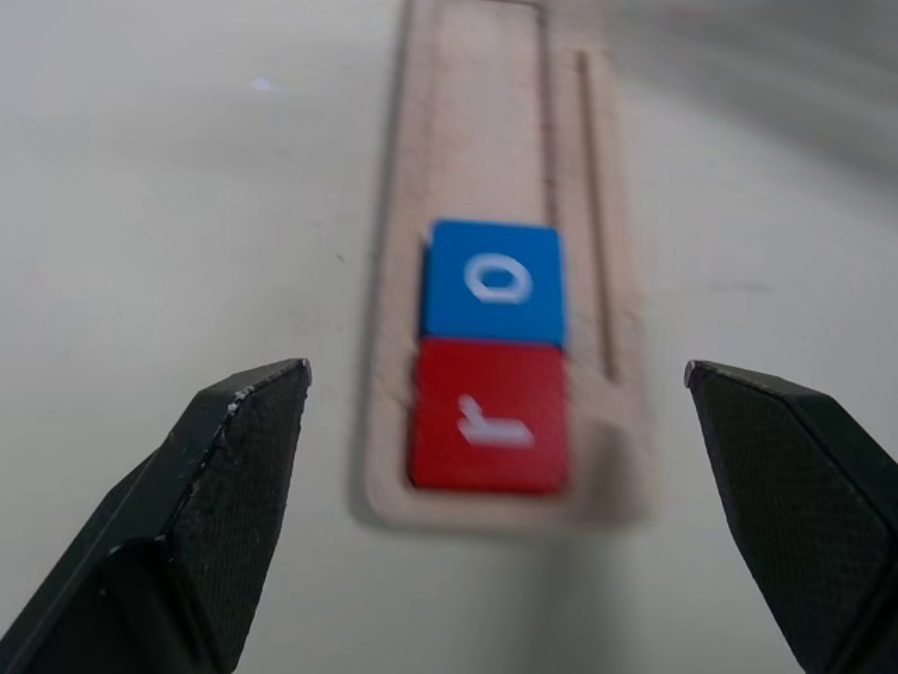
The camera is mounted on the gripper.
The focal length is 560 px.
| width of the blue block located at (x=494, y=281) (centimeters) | 3 |
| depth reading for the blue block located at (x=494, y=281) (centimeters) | 12 |
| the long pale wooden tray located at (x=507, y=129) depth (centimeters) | 15 |
